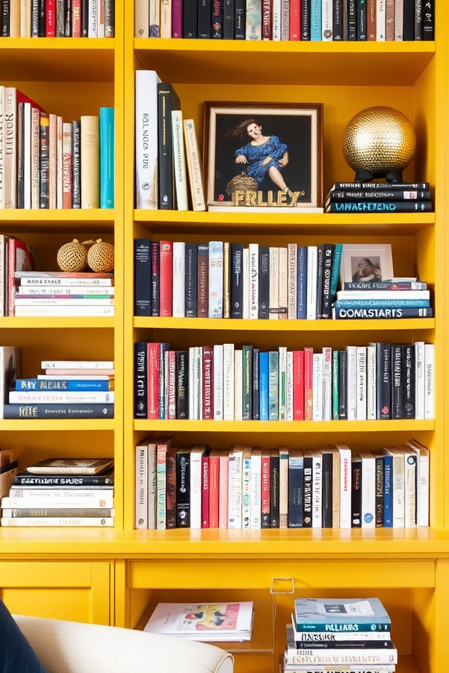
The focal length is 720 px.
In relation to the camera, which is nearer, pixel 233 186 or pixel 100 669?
pixel 100 669

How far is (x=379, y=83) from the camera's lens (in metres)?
2.39

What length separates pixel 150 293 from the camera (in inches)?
84.5

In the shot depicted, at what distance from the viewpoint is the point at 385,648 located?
1.98 m

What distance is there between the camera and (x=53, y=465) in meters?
2.23

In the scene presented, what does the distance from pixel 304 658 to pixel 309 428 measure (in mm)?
639

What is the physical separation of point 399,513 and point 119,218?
1196 millimetres

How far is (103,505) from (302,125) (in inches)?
51.2

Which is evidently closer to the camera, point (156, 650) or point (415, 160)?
point (156, 650)

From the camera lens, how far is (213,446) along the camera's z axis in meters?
2.43

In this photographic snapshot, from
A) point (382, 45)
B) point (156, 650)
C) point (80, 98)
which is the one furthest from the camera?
point (80, 98)

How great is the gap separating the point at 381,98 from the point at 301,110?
337 mm

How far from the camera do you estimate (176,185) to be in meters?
2.15

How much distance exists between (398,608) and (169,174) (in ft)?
5.20

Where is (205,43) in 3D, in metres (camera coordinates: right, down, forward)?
(-0.05, -0.84, 2.11)

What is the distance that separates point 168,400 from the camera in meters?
2.15

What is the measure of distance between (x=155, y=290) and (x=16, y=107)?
2.14 ft

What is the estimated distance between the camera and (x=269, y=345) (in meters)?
2.42

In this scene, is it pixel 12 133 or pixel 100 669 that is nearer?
pixel 100 669

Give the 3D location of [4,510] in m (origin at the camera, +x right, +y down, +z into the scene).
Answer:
(-0.64, 0.51, 2.15)

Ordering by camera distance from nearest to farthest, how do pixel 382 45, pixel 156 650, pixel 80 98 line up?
pixel 156 650 < pixel 382 45 < pixel 80 98

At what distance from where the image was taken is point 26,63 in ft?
7.50

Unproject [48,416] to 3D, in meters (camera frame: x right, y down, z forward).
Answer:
(-0.51, 0.23, 2.14)
